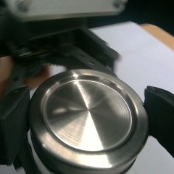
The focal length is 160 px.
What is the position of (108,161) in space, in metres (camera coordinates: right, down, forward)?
(0.009, 0.032, 0.069)

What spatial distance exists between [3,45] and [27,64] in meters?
0.02

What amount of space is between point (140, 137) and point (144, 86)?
0.31 m

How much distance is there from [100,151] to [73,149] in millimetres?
12

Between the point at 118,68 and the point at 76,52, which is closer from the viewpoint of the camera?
the point at 76,52

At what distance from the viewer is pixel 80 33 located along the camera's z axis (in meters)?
0.14

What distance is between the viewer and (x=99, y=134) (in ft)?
0.25

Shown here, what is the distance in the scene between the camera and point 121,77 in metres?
0.39

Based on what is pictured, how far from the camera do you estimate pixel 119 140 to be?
7.6cm

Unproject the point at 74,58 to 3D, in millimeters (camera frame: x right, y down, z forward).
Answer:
(-11, -24, 130)

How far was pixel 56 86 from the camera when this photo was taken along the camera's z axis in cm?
9.0

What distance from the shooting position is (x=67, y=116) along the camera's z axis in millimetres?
80

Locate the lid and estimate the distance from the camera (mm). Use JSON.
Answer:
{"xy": [88, 117], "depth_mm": 81}

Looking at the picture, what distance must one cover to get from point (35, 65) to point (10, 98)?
5.3 cm

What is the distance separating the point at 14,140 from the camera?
0.222 ft

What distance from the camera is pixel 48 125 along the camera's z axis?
75 millimetres

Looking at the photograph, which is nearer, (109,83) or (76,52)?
(109,83)

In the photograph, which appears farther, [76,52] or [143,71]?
[143,71]
